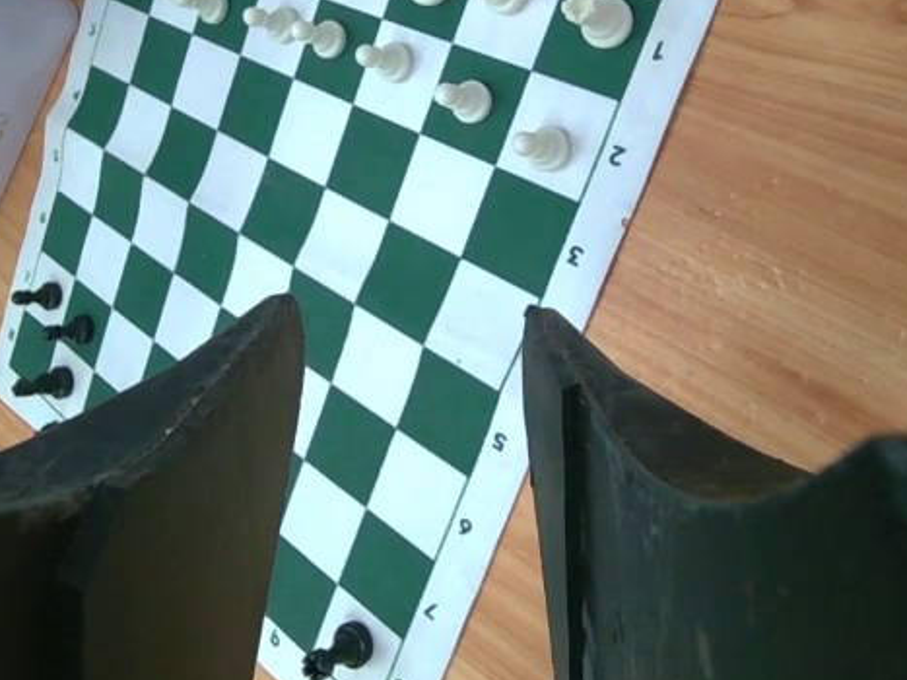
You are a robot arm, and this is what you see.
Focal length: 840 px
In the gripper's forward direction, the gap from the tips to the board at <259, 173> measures 174 mm.
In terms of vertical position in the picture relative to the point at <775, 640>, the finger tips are further up.
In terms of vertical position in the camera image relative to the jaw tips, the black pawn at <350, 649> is further down.
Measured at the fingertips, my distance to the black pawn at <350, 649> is 237 mm.
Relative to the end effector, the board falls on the left.
